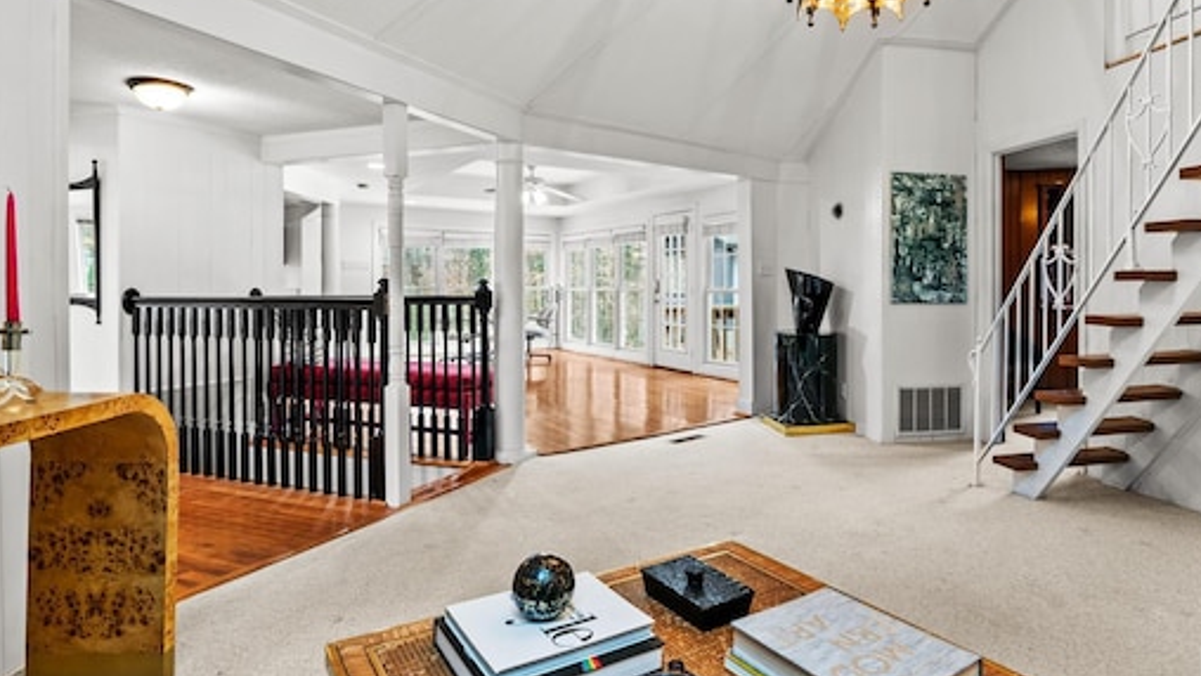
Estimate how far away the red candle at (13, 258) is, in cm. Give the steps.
Edge pixels: (13, 192), (13, 325)
Physical size ≈ 30.5 cm
Size in the image = 325 - 192 = 133 px
Focal length ≈ 740 px
Distance = focal length × physical size / size in the image = 740 × 30.5 / 133 = 169.7 cm
